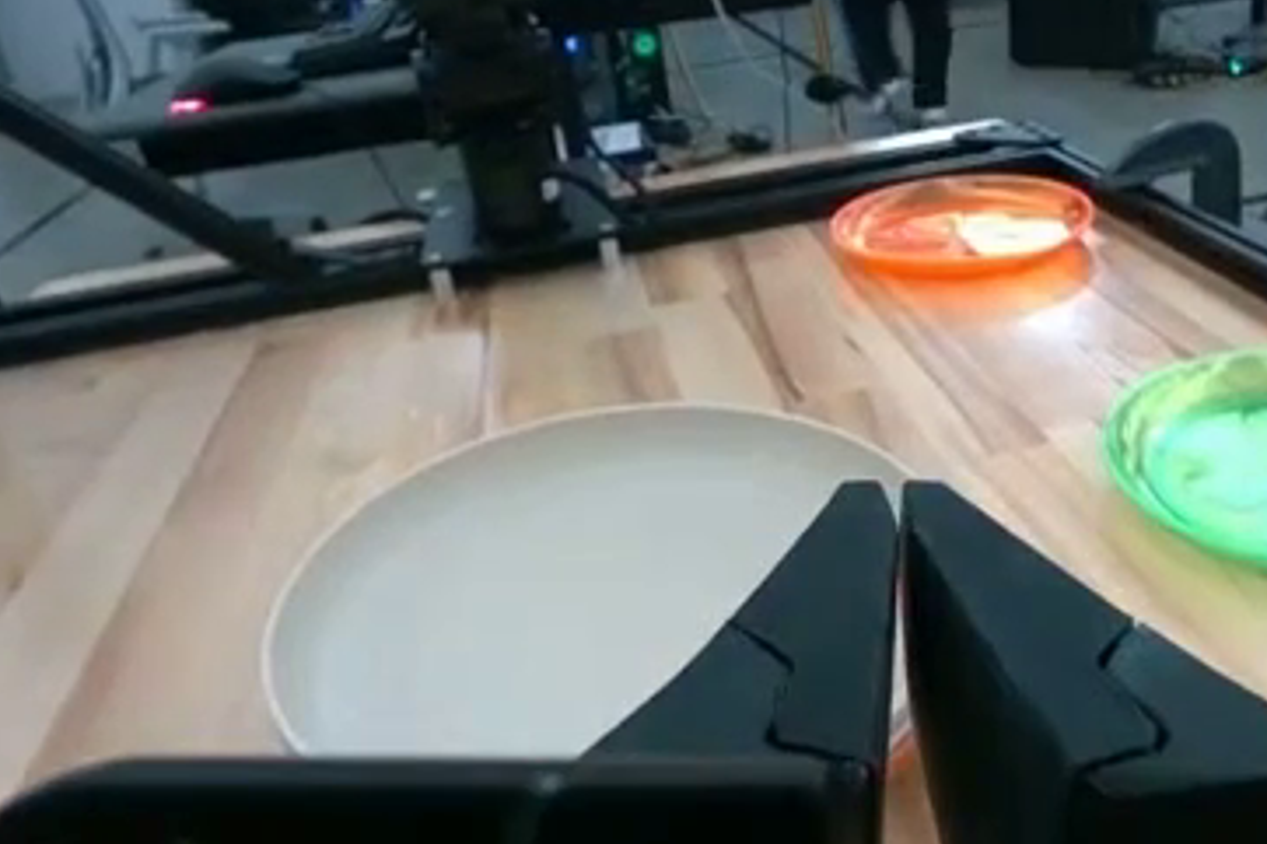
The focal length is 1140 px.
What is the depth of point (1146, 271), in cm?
61.9
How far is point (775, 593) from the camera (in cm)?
8.0
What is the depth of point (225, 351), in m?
0.659
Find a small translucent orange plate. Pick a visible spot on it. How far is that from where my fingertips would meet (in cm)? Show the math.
Where the fingertips would meet: at (913, 521), depth ~ 10.9 cm
Small translucent orange plate: at (943, 229), depth ~ 69.7 cm
Forward = object depth - fingertip depth = 69.7 - 10.9 = 58.8 cm
Right of the fingertips ~ 7.6 cm
Down from the fingertips ~ -7.9 cm
Total distance = sqrt(forward**2 + right**2 + down**2) = sqrt(58.8**2 + 7.6**2 + (-7.9)**2) = 59.8 cm
